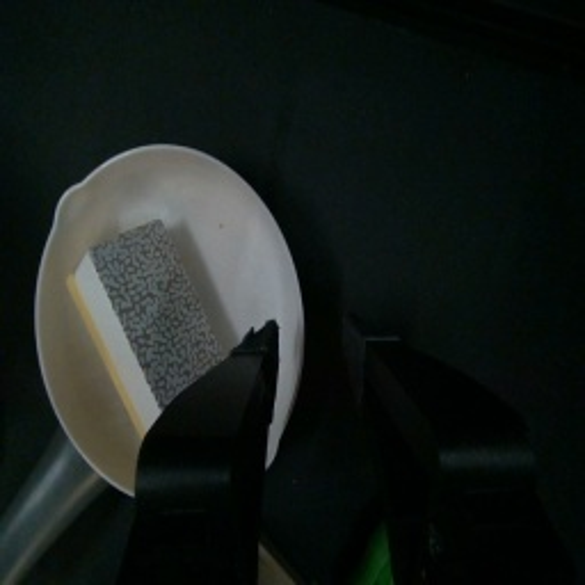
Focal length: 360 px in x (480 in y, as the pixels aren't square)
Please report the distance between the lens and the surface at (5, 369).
About 7.2in.
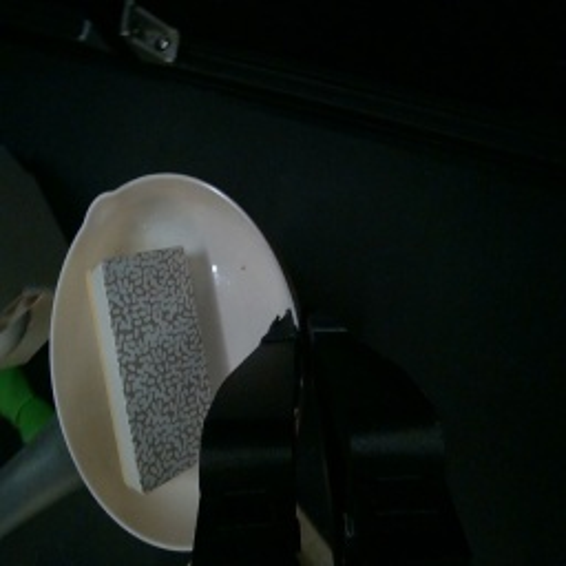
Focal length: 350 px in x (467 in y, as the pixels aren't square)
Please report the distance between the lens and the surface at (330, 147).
About 10.1in.
